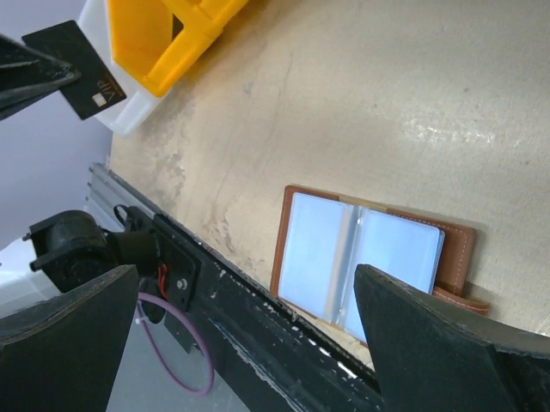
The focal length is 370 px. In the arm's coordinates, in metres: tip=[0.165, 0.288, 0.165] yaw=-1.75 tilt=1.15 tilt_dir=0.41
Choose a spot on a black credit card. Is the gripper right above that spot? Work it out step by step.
Black credit card: pixel (93, 93)
Where the gripper would land: (412, 259)
Gap right in the image ≈ -0.239 m
Gap up in the image ≈ 0.145 m
Image right, in the arm's axes = (cos(yaw), sin(yaw)) = (cos(-1.75), sin(-1.75)) = (-0.178, -0.984)
Image up, in the arm's axes = (-sin(yaw), cos(yaw)) = (0.984, -0.178)
Move = gap right × image right + gap up × image up = -0.239 × (-0.178, -0.984) + 0.145 × (0.984, -0.178) = (0.185, 0.209) m
Target = tip + move = (0.165, 0.288) + (0.185, 0.209) = (0.350, 0.497) m
Length of the move = √(0.185² + 0.209²) = 0.279 m
Lined up (within 0.02 m)? 0.279 ≥ 0.02, so no
